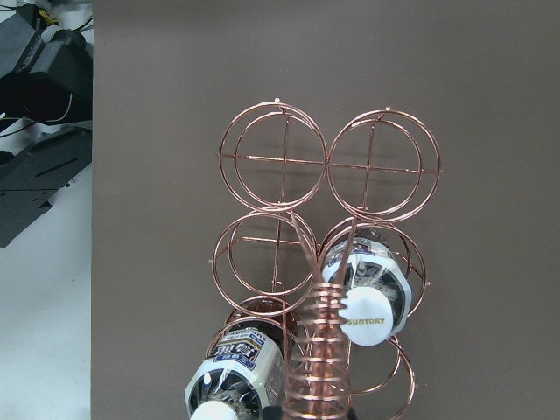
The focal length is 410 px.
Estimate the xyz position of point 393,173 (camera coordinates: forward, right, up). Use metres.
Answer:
(0.443, 0.123, 0.042)

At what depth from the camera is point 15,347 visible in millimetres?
620

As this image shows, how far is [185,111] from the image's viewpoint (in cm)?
46.3

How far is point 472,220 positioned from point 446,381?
7.12 inches

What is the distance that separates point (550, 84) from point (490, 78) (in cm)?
6.1

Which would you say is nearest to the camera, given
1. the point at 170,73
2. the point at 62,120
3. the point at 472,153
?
the point at 472,153

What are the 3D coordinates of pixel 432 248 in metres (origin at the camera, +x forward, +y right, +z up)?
(0.444, 0.166, -0.040)

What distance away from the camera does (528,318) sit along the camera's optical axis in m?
0.437

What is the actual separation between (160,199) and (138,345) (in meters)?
0.177

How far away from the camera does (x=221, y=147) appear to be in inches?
17.91

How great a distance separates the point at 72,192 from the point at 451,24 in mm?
535

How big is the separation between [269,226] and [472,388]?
0.944ft

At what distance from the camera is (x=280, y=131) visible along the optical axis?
1.489 ft

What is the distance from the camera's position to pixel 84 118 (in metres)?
0.550

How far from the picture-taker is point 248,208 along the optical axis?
1.519ft

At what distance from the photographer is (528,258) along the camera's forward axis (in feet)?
1.421

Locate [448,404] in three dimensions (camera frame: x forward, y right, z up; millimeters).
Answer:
(452, 187, -214)

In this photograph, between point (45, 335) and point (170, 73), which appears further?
point (45, 335)

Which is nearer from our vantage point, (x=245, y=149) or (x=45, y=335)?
(x=245, y=149)

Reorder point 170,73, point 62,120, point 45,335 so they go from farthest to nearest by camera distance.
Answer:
point 45,335 > point 62,120 > point 170,73

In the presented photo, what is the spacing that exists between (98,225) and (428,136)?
1.266ft

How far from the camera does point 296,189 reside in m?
0.456

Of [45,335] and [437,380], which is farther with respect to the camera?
[45,335]
